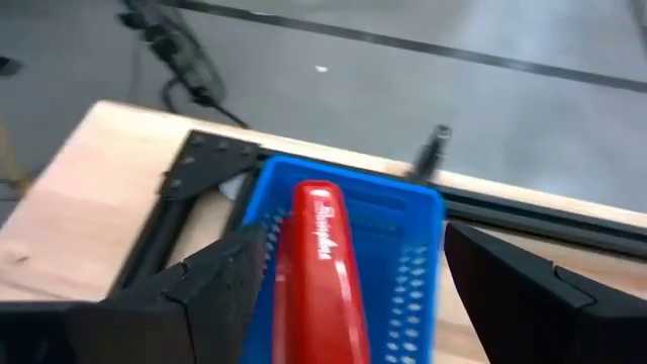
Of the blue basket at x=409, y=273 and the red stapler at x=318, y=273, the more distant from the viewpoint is the blue basket.
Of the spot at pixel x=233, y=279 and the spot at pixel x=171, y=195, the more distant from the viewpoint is the spot at pixel x=171, y=195.
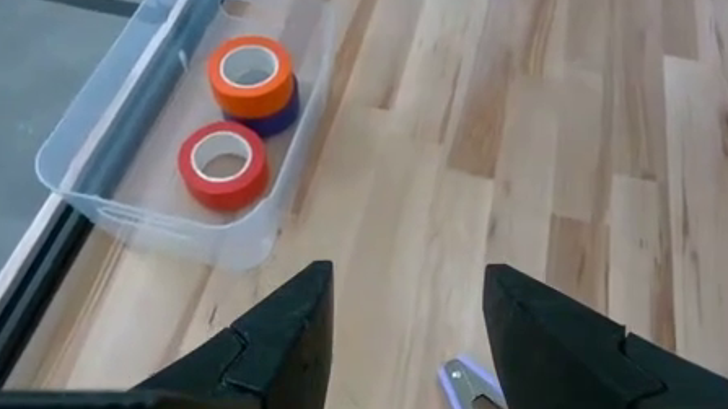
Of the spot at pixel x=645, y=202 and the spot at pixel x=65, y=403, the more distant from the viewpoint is the spot at pixel x=645, y=202.
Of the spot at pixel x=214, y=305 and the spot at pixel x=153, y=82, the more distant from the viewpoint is the spot at pixel x=153, y=82.
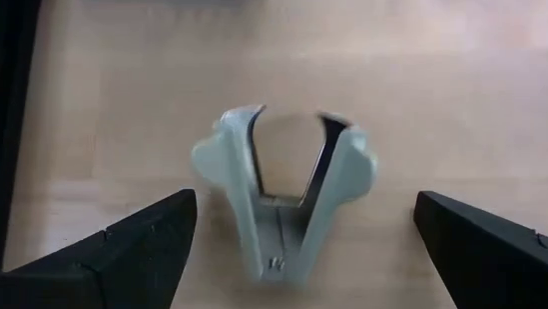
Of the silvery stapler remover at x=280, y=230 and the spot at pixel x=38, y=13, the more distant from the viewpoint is the spot at pixel x=38, y=13.
